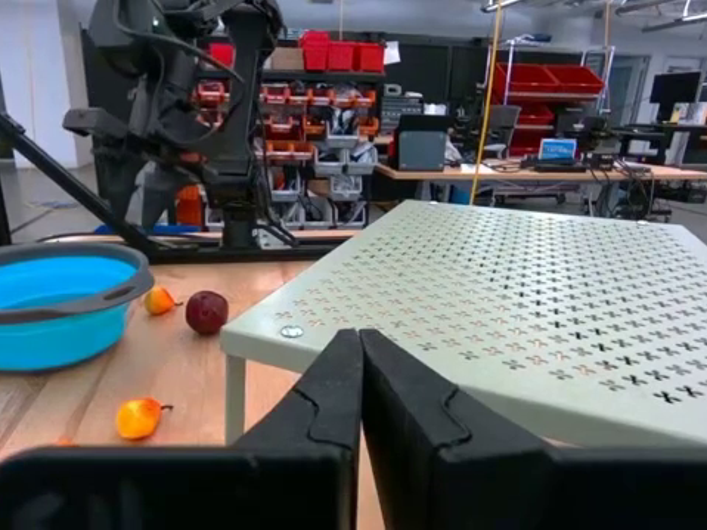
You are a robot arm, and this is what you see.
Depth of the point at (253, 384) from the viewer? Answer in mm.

420 millimetres

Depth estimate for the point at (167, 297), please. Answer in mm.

547 millimetres

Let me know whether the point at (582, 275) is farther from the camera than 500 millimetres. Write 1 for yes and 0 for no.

0

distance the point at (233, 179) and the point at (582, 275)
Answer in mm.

513 millimetres

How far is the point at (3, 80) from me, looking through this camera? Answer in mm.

4196 millimetres

